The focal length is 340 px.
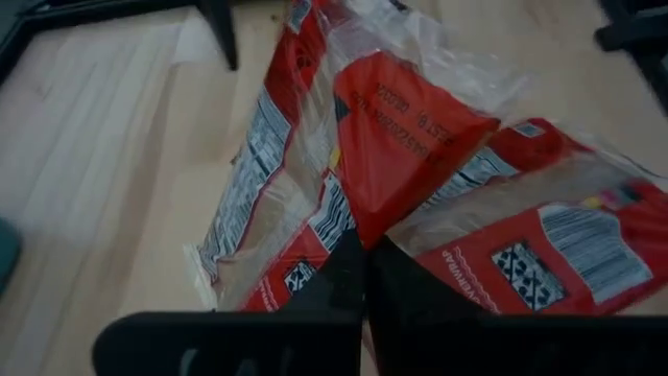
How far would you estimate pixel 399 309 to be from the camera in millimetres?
65

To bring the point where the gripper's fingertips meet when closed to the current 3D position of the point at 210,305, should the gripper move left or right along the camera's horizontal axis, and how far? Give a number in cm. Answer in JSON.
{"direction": "left", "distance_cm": 10.9}

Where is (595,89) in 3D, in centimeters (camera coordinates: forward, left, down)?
(30.3, -23.5, -9.3)

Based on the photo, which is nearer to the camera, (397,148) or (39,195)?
(397,148)

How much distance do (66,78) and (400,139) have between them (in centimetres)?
52.5

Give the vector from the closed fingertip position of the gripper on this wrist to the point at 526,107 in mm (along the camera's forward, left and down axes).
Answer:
(194, -162, -96)

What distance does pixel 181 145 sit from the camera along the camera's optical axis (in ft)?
1.145

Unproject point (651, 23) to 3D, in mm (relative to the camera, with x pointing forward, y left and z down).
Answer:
(321, -301, -161)

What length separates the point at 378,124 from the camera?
0.102 metres

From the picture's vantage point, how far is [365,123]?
104mm

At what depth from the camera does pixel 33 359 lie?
0.862 feet

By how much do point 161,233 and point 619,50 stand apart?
1.514ft

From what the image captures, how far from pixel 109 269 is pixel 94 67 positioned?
11.91 inches

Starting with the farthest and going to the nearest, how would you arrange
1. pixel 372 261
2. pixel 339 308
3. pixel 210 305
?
pixel 210 305 > pixel 372 261 > pixel 339 308

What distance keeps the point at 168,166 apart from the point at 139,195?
0.127 ft

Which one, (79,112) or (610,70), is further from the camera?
(79,112)

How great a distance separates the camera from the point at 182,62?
417mm

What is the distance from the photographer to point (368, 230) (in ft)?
0.311

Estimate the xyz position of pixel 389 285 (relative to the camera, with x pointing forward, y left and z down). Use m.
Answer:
(0.071, -0.011, 0.020)

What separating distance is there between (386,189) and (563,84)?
0.309m

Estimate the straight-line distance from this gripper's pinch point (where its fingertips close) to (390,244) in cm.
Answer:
1.8

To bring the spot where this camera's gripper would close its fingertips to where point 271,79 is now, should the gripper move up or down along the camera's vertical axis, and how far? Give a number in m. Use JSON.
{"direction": "up", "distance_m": 0.072}

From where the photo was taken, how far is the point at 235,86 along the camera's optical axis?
0.380 m

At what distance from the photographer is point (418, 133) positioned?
95 millimetres

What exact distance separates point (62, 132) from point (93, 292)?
0.219 meters

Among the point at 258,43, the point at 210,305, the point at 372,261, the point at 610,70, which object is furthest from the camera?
the point at 258,43
